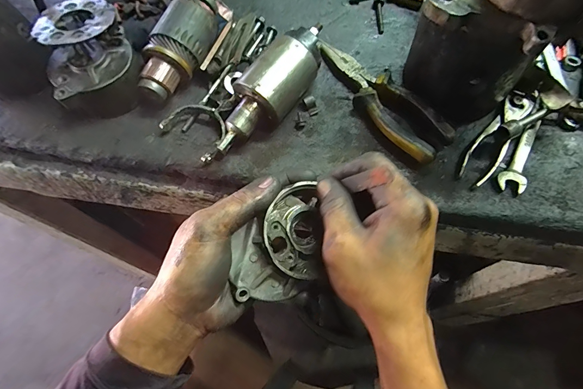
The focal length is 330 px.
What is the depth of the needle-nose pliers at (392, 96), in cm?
34.1
